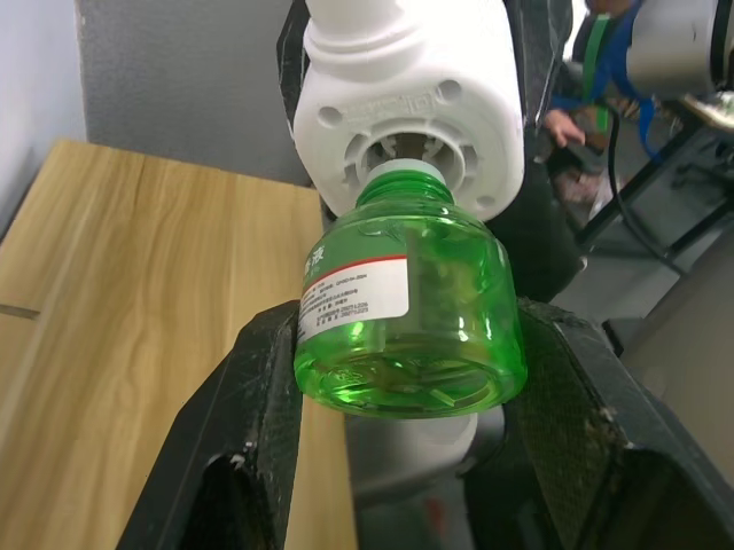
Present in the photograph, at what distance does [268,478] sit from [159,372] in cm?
33.2

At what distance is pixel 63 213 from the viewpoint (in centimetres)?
41.7

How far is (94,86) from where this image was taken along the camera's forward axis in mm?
623

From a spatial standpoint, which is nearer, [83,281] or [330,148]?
[330,148]

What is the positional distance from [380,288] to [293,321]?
0.020m

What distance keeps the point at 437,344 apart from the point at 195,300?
0.374 m

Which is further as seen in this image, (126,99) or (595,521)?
(126,99)

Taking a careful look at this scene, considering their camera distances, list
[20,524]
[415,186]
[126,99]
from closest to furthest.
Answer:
[415,186] → [20,524] → [126,99]

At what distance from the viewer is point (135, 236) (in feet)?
1.403

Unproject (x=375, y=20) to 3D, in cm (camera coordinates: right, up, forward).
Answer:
(0.2, 4.6, 8.2)

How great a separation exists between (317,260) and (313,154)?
0.032 metres

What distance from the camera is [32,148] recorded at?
459 mm

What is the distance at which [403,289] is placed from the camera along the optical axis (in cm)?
7.3

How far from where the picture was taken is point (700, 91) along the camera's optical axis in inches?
10.32

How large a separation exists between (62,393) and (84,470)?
60 mm

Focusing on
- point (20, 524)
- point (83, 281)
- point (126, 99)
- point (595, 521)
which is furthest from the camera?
point (126, 99)

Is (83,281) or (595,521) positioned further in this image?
(83,281)

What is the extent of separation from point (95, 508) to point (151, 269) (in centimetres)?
19.8

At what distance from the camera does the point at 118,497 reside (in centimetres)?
29.5

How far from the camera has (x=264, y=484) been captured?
62mm

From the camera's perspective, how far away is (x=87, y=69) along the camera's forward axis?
60.1 centimetres

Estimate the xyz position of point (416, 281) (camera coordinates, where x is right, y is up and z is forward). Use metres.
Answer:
(0.008, -0.001, 0.074)

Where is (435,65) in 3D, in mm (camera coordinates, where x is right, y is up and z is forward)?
(13, 40, 87)
